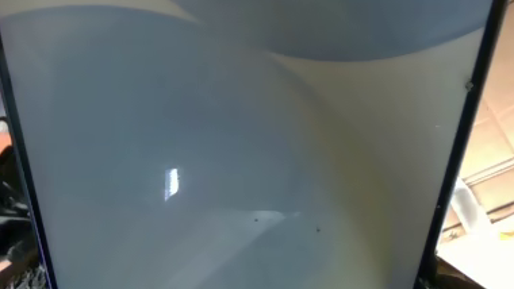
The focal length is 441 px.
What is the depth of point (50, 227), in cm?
8.1
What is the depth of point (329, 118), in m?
0.071
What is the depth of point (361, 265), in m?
0.083
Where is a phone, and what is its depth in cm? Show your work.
Pixel: (241, 170)
Edge pixels: (8, 121), (473, 121)
Apparent size = 473 - 8 = 465 px
Actual size ≈ 7.5 cm
Depth = focal length × actual size / apparent size = 441 × 7.5 / 465 = 7.1 cm
